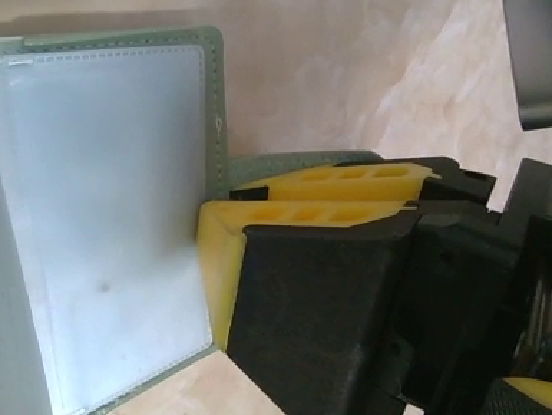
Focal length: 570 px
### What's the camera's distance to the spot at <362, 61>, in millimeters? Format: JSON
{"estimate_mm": 217}

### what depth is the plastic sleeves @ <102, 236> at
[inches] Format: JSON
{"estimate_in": 5.7}

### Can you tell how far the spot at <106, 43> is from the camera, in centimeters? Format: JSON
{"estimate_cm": 13.8}

